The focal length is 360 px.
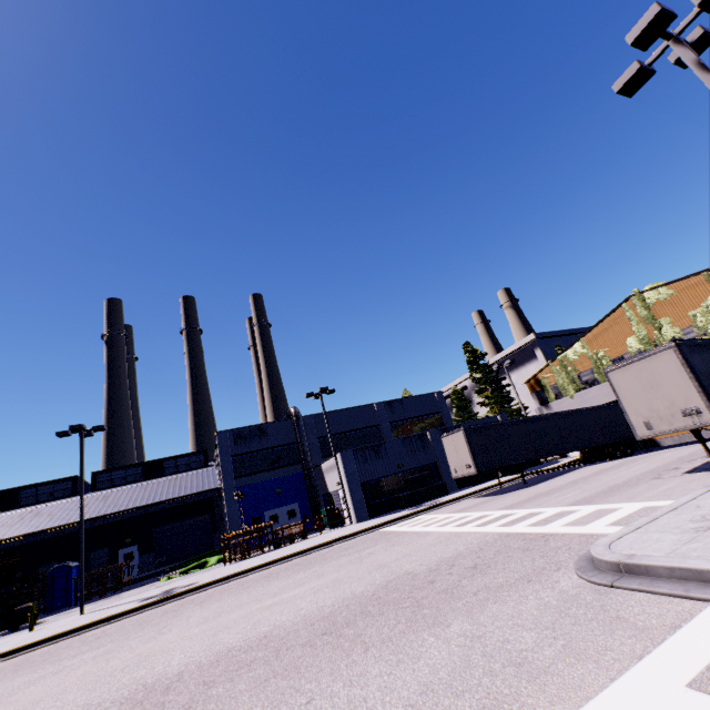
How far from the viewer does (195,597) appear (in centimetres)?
1566

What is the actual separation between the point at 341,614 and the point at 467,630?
3612mm

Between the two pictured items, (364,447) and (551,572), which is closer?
(551,572)

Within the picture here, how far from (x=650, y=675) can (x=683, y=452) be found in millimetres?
18686

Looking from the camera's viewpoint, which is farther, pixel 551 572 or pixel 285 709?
pixel 551 572

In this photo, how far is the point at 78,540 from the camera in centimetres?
3116

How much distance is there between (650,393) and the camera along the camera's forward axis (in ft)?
41.6

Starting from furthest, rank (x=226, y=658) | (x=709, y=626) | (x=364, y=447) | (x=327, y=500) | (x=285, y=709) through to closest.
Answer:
(x=327, y=500) > (x=364, y=447) > (x=226, y=658) > (x=285, y=709) > (x=709, y=626)

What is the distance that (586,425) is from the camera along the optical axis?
2584 centimetres

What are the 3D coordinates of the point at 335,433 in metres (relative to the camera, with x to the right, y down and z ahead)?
(-1.94, 7.83, 35.53)

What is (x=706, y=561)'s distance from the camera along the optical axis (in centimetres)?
509

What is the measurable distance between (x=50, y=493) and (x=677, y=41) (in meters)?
49.5

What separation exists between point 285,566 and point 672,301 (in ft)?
96.7

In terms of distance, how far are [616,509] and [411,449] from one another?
18885mm

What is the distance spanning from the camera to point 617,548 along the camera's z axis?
6.62 metres

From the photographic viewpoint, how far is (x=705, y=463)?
13297 mm

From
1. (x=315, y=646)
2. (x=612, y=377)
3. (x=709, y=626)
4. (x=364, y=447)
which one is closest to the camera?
(x=709, y=626)

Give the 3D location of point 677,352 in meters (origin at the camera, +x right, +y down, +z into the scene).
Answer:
(10.82, -0.09, 11.92)

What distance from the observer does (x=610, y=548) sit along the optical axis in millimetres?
6711

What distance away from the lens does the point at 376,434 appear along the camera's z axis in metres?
37.1

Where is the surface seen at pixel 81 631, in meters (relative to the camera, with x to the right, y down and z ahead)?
(-11.43, 11.57, 14.84)

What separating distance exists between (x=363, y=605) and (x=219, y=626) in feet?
15.6

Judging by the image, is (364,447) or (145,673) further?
(364,447)
